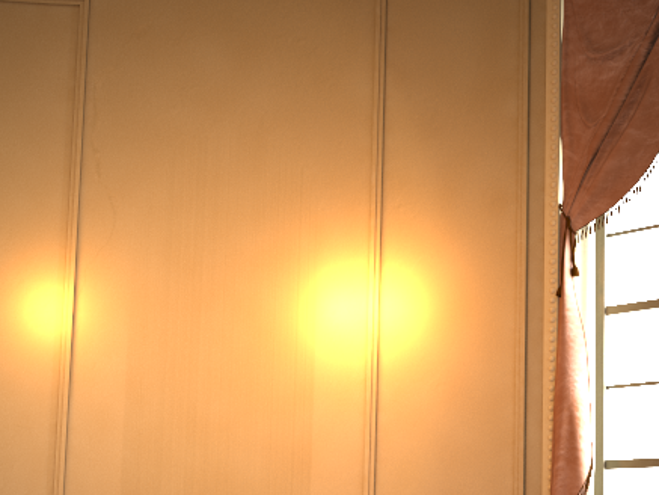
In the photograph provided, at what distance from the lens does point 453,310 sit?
5.52 m

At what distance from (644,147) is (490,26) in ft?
3.05

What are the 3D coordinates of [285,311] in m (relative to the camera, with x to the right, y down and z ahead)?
(-0.19, 0.28, 5.80)

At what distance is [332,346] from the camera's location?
18.7 feet

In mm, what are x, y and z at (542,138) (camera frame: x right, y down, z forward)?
(855, -433, 5487)

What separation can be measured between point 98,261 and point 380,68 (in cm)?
150

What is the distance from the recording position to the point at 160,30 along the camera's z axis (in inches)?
245

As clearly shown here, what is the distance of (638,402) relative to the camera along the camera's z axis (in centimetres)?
523

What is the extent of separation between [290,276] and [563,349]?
131 centimetres

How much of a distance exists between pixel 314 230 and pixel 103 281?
971mm

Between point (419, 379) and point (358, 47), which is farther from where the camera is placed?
point (358, 47)

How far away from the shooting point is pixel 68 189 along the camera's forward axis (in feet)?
19.9

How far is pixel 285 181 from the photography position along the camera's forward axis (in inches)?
234

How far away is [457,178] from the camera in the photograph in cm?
565

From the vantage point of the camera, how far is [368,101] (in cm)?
591

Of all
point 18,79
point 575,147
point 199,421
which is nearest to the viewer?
point 575,147

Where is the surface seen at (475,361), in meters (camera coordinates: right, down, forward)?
(0.59, 0.46, 5.42)

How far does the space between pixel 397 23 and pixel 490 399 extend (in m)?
1.71

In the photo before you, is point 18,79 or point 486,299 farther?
point 18,79

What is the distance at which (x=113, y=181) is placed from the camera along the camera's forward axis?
6057mm

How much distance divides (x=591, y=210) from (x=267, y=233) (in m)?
1.44

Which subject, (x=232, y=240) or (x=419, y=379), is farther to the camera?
(x=232, y=240)

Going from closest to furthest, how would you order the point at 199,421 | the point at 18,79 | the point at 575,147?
the point at 575,147, the point at 199,421, the point at 18,79
